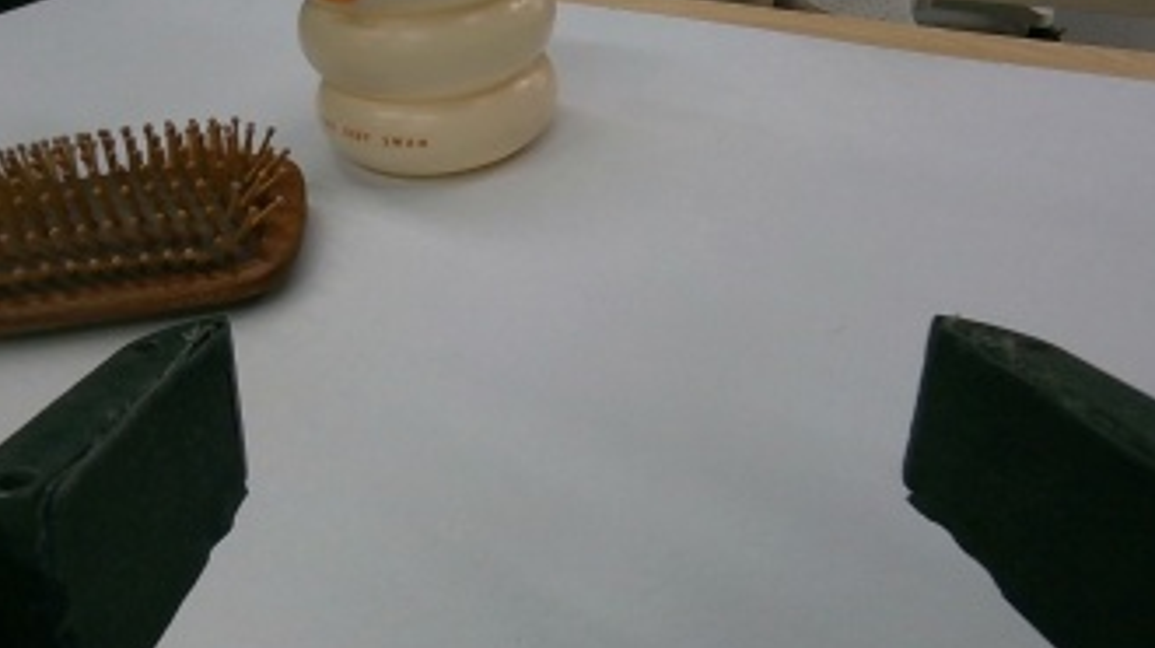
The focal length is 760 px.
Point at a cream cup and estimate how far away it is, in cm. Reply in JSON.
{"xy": [425, 22], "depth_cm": 26.9}
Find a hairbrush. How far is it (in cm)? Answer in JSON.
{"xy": [96, 225], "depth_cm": 24.8}
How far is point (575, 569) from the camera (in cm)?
16.8
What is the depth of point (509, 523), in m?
0.179
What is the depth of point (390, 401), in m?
0.213
